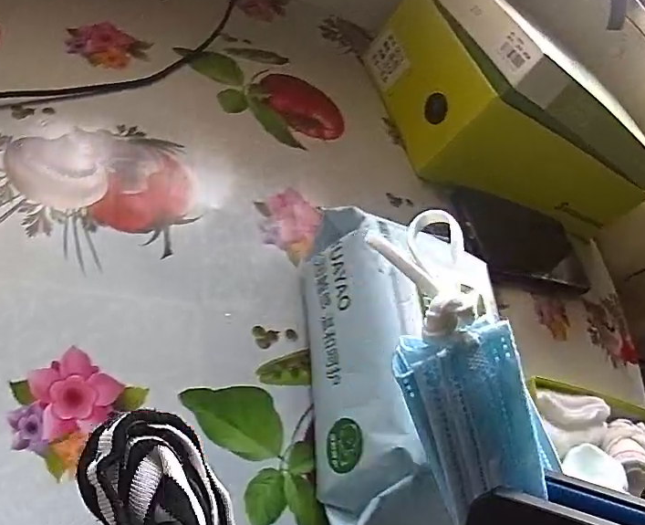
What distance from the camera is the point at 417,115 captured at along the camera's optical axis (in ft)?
1.436

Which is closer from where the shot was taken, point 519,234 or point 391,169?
point 391,169

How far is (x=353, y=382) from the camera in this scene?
24.5cm

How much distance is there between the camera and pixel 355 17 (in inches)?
20.18

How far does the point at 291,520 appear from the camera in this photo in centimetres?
23.4

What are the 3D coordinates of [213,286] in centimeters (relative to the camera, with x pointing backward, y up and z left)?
(-27.6, -1.2, 5.4)

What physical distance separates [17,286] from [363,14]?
0.422 m

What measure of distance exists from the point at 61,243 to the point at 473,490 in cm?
20.8

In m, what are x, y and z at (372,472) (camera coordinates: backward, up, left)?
(-0.221, -0.084, -0.023)

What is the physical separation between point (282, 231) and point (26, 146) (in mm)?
148

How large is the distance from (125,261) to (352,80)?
29.0 cm

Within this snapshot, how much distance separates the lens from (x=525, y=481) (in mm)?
129

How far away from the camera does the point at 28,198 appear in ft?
0.816

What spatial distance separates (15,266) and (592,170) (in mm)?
457

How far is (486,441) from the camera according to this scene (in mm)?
129

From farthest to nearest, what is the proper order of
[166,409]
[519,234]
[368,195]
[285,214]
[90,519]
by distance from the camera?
1. [519,234]
2. [368,195]
3. [285,214]
4. [166,409]
5. [90,519]

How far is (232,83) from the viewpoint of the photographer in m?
0.379

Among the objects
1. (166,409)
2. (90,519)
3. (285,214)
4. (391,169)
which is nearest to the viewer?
(90,519)

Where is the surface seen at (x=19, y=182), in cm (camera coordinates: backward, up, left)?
(-25.1, 4.7, 14.6)

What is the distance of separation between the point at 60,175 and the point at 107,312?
83 millimetres

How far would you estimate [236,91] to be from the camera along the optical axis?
0.376 metres

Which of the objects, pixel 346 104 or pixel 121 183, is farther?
pixel 346 104
